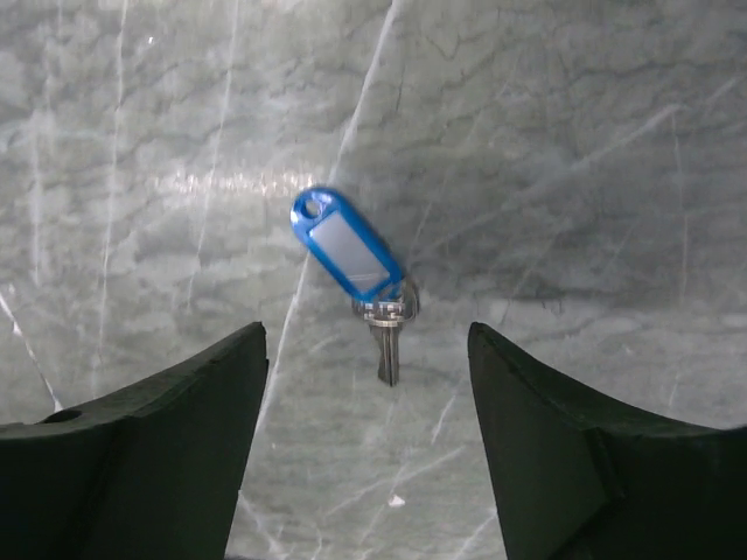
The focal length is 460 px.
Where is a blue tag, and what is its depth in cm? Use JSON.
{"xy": [328, 224], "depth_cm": 15.7}
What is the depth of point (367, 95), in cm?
13.8
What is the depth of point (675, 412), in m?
0.183
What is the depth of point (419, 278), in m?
0.167
